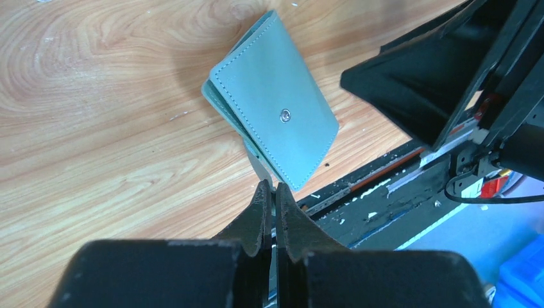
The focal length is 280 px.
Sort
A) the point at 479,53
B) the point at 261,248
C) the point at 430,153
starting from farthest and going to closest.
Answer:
1. the point at 430,153
2. the point at 479,53
3. the point at 261,248

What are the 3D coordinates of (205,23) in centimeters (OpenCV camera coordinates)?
(-4.5, -8.4, 17.4)

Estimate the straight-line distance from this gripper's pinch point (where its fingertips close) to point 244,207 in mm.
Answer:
99

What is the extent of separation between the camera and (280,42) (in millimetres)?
175

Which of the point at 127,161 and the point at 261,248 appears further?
the point at 127,161

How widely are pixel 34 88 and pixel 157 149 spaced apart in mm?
72

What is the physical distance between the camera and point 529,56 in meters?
0.124

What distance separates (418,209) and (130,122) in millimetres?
337

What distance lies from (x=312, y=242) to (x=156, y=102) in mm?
148

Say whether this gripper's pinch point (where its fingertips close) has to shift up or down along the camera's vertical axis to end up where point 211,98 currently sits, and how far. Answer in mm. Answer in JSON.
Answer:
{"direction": "up", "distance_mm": 50}

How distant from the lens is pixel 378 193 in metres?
0.312

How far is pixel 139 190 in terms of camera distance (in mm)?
197

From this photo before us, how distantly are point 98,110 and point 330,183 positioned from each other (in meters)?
0.200

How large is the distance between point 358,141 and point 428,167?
0.424 ft

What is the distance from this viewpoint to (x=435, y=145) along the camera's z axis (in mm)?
157

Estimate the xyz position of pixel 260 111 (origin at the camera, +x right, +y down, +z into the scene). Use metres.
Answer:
(-0.010, -0.028, 0.171)

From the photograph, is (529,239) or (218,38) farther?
(529,239)

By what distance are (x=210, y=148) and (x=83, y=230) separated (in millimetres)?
103

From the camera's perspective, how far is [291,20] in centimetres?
19.6

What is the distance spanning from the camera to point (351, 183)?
0.969ft

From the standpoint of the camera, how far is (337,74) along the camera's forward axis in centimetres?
22.9

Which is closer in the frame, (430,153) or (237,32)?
(237,32)

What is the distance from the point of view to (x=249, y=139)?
174mm

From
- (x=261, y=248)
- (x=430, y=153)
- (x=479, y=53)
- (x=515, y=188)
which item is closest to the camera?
(x=261, y=248)

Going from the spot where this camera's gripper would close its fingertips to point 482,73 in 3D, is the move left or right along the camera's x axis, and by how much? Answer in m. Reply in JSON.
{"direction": "right", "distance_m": 0.097}

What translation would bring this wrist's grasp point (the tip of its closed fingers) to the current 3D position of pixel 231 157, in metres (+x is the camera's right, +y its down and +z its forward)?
(-0.034, -0.017, 0.068)

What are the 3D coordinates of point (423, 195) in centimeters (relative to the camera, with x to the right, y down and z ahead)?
(18.3, 4.8, 34.6)
